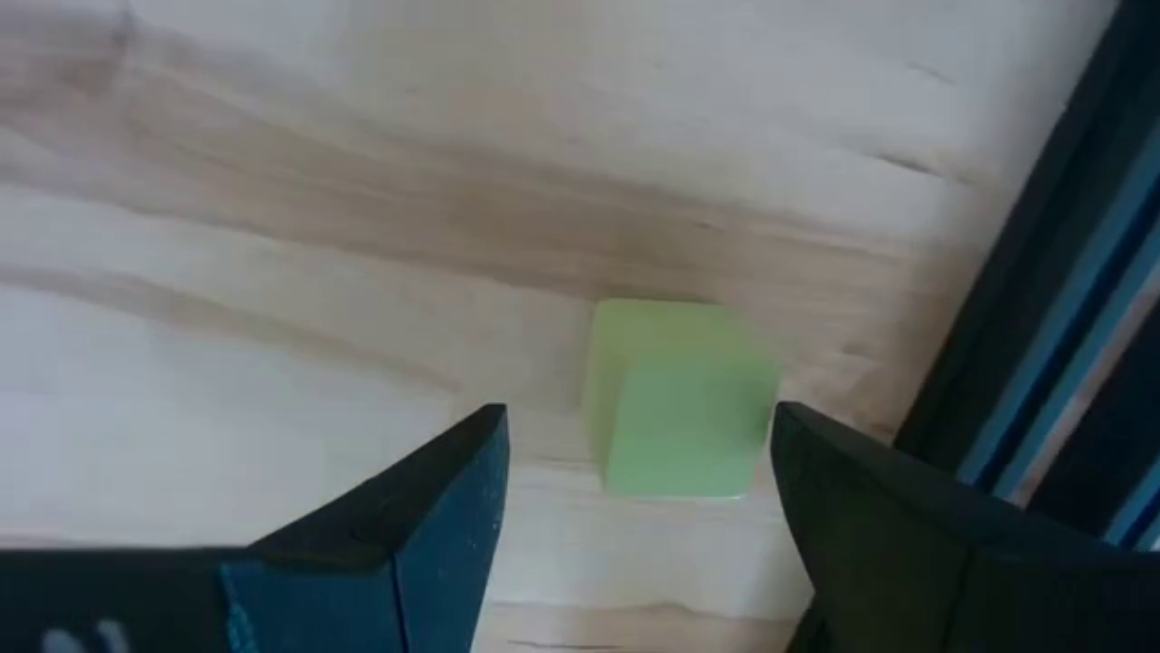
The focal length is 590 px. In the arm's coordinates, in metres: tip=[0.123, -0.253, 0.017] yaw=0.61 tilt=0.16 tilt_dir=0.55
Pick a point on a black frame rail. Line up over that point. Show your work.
Black frame rail: pixel (1070, 311)
Spot straight below the gripper: (641, 431)
Gap right in the image ≈ 0.094 m
Gap up in the image ≈ 0.017 m
Image right, in the arm's axes = (cos(yaw), sin(yaw)) = (cos(0.61), sin(0.61)) = (0.820, 0.573)
Image up, in the arm's axes = (-sin(yaw), cos(yaw)) = (-0.573, 0.820)
Move = gap right × image right + gap up × image up = 0.094 × (0.820, 0.573) + 0.017 × (-0.573, 0.820) = (0.067, 0.068) m
New position = tip + move = (0.123, -0.253) + (0.067, 0.068) = (0.190, -0.185) m
Distance to move = √(0.067² + 0.068²) = 0.095 m
Lined up to begin with (within 0.02 m)? 0.095 ≥ 0.02, so no
